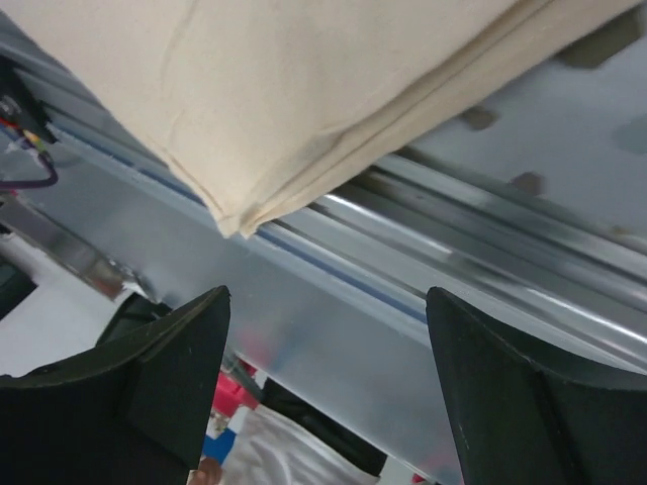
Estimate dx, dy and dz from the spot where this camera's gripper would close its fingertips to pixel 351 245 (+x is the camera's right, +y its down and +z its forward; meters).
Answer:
(0.010, -0.020, 0.035)

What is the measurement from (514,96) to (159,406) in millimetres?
108

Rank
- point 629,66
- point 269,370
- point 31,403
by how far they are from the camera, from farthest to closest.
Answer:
point 269,370 > point 629,66 > point 31,403

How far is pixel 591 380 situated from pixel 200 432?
0.102m

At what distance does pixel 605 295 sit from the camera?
125 mm

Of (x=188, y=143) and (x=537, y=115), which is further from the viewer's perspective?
(x=188, y=143)

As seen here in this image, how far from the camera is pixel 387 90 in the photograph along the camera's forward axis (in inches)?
4.14

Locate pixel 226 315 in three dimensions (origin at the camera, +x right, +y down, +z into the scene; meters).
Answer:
(-0.039, 0.025, 0.147)

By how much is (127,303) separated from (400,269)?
229.4 cm

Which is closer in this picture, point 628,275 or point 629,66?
point 629,66

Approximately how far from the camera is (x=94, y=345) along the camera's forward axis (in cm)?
214.0

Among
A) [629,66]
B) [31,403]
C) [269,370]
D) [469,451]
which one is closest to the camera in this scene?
[31,403]

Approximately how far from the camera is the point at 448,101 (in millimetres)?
101

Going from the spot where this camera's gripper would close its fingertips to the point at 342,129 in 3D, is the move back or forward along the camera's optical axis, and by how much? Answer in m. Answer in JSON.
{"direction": "back", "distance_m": 0.027}

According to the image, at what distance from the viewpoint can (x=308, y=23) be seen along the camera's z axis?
10.4 centimetres

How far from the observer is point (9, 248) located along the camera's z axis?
2.274 meters

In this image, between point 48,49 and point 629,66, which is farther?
point 48,49

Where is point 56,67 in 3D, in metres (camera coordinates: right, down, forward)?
(-0.154, -0.102, 0.220)

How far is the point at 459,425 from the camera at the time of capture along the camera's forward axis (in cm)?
11.3

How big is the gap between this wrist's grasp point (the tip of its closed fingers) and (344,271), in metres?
0.060

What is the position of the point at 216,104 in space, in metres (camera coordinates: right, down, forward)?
(-0.045, -0.057, 0.156)

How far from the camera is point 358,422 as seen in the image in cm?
55.2

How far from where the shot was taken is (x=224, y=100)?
15.1 centimetres

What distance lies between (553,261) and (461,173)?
0.042 metres

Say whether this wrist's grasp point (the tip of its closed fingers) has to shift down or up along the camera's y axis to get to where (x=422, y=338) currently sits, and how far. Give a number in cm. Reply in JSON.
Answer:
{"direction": "down", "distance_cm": 3.2}

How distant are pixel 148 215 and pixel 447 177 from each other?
28.9 cm

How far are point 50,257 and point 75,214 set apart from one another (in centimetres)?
22.0
